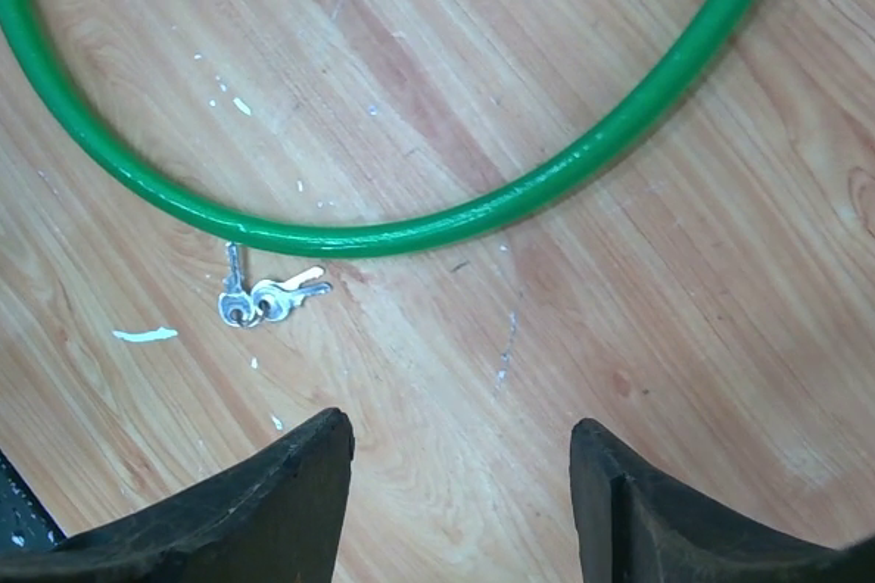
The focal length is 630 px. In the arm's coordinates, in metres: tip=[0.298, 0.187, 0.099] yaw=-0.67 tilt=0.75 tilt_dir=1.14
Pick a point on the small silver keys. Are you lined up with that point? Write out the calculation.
Small silver keys: at (262, 299)
Where the gripper would land if lowered vertically: (520, 363)
Error right in the image ≈ -0.104 m
Error up in the image ≈ 0.023 m
Image right, in the arm's axes = (cos(yaw), sin(yaw)) = (cos(-0.67), sin(-0.67)) = (0.784, -0.621)
Image up, in the arm's axes = (-sin(yaw), cos(yaw)) = (0.621, 0.784)
Move = error right * image right + error up * image up = -0.104 * (0.784, -0.621) + 0.023 * (0.621, 0.784) = (-0.067, 0.083) m
New position = tip + move = (0.298, 0.187) + (-0.067, 0.083) = (0.231, 0.270) m
Distance to move = sqrt((-0.067)^2 + 0.083^2) = 0.107 m
Lined up (within 0.02 m)? 0.107 >= 0.02, so no
